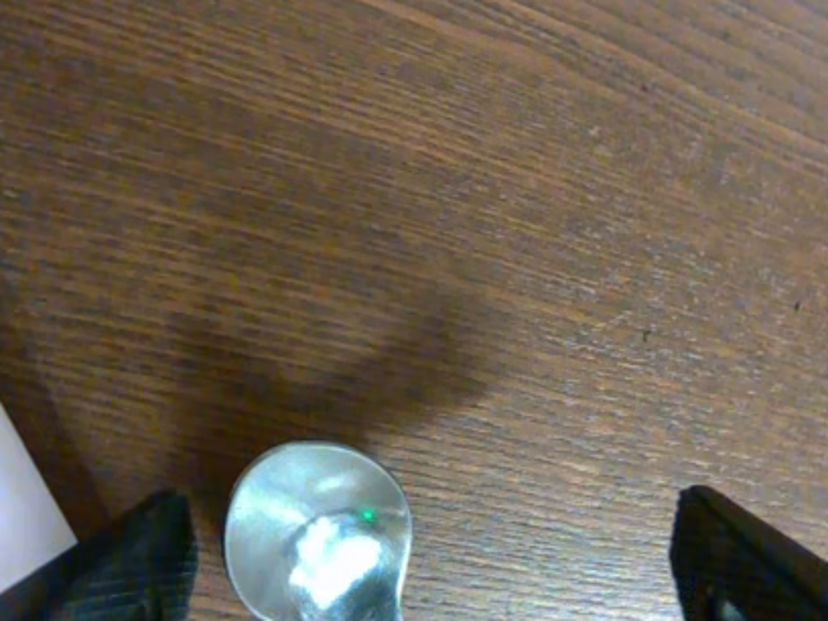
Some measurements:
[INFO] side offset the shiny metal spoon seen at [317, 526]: 0.016 m to the left.
